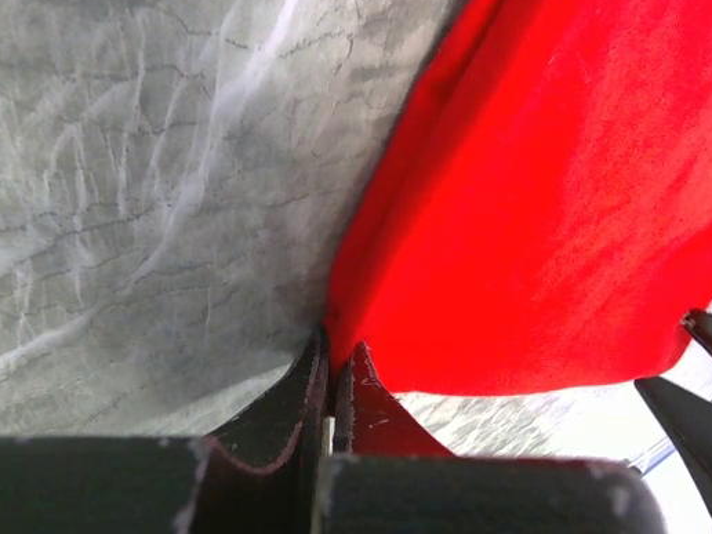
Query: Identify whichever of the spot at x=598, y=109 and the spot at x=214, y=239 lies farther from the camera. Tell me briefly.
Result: I think the spot at x=598, y=109.
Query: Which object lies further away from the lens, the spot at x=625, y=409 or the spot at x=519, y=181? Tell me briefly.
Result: Probably the spot at x=625, y=409.
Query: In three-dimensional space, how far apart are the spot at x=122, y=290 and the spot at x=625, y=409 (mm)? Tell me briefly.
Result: Estimated: 414 mm.
